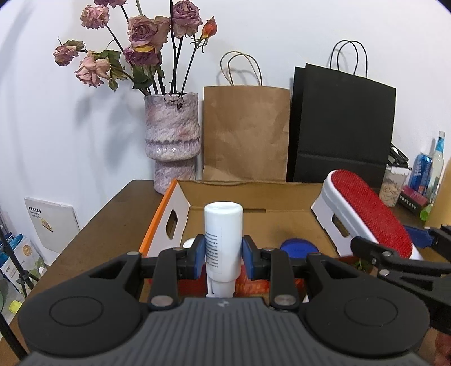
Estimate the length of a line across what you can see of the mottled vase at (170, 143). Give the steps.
True size ≈ 12.4 cm
Edge pixels: (146, 144), (200, 142)
Size in the image = √((200 - 146)² + (144 - 142)²) = 54 px
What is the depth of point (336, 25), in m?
0.375
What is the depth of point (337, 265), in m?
0.082
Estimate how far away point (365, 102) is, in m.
0.367
